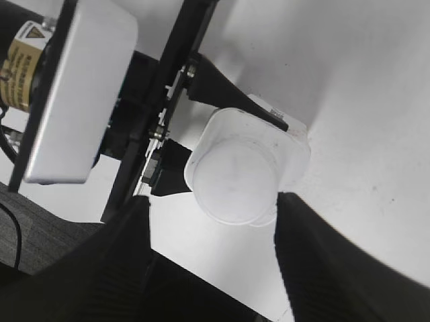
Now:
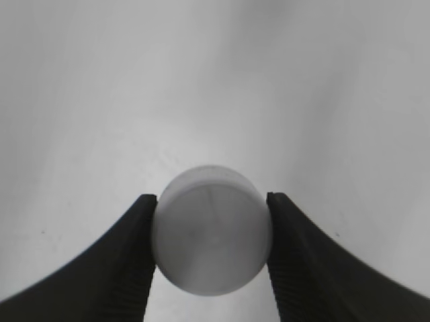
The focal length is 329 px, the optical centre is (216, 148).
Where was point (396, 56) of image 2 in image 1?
out of view
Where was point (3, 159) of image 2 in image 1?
[360, 105]
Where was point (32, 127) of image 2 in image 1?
[418, 72]
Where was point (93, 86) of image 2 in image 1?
out of view
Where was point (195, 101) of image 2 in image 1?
out of view
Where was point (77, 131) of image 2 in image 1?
out of view
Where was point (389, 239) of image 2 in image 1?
out of view
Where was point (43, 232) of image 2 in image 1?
[375, 199]
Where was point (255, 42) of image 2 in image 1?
out of view
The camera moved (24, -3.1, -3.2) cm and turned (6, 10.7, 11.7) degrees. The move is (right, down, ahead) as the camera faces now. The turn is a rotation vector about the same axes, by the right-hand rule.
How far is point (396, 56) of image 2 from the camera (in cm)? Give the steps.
Same point in image 1: out of view, so can't triangulate
Depth: about 26.4 cm
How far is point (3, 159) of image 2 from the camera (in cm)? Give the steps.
Same point in image 1: (360, 105)
Lens distortion: small
Without the rotation = (360, 105) rotated by (-6, -10.7, -11.7) degrees = (283, 121)
Parallax in x = 283 - 3 = 280 px
Pixels from centre = 283 - 216 = 67 px
Depth = (focal length * move right - pixels from centre * move ahead) / parallax = (329 * 24 - 67 * (-3.2)) / 280 = (7896 - (-214.4)) / 280 = 8110.4 / 280 = 29.0 cm
